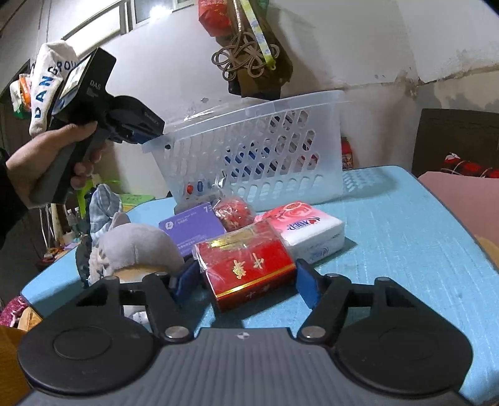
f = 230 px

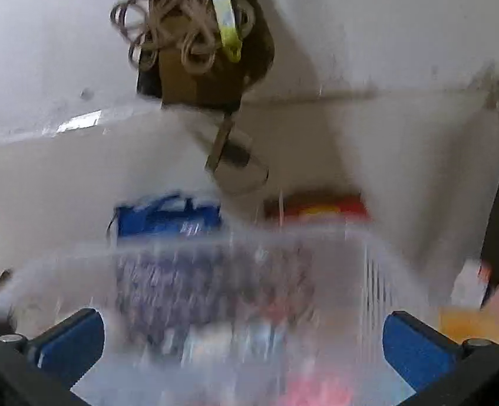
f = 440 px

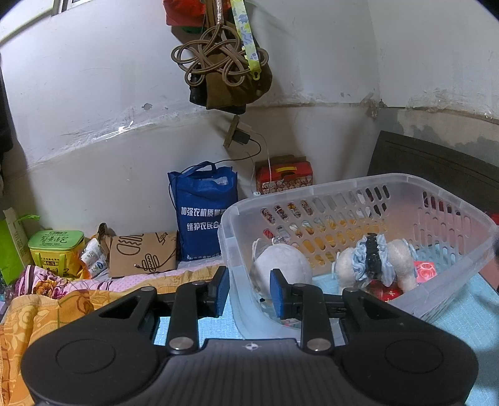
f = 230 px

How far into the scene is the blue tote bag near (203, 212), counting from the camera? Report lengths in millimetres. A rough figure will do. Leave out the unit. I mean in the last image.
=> 861
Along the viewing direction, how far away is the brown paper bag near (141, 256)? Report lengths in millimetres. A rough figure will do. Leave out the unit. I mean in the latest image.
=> 893
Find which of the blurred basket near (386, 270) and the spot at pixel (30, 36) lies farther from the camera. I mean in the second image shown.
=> spot at pixel (30, 36)
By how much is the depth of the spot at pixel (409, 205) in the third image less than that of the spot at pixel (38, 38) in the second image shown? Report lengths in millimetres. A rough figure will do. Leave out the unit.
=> 704
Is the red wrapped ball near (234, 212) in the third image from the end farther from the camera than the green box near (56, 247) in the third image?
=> no
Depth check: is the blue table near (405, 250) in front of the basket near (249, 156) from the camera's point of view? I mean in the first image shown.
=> yes
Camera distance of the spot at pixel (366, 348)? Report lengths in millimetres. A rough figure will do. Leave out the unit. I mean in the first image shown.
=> 44
